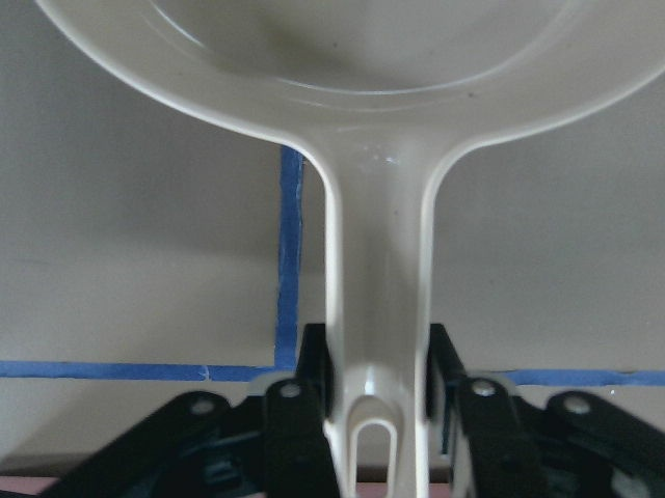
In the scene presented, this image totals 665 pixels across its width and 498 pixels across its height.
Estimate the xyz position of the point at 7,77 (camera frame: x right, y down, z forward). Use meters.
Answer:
(-0.128, -0.066, 0.186)

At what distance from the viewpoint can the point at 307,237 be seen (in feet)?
0.710

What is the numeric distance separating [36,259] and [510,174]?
0.214 meters

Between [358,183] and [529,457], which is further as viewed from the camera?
[358,183]

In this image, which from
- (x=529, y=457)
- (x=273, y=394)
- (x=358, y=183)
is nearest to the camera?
(x=529, y=457)

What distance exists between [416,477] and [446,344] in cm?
4.0

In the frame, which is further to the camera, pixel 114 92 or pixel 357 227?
pixel 114 92

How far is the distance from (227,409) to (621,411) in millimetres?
84

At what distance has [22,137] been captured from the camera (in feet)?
0.631

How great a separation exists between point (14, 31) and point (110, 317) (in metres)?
0.122

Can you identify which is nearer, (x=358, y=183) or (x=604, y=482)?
(x=604, y=482)

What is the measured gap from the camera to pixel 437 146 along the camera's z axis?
0.136 meters

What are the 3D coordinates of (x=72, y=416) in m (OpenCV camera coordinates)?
(-0.127, 0.081, 0.231)

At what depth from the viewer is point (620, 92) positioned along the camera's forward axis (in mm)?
131

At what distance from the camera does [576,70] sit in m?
0.149

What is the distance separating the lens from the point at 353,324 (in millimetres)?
141

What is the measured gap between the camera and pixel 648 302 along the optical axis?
24.6cm

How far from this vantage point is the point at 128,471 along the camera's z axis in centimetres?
8.4

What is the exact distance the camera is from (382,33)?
17.5 centimetres

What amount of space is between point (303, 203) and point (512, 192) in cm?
9.7

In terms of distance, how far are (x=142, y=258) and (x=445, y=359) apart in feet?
0.472

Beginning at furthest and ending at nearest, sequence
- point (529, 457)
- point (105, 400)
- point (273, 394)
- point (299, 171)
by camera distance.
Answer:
point (105, 400) > point (299, 171) > point (273, 394) > point (529, 457)

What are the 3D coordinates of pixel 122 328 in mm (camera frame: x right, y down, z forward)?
(-98, 37, 220)
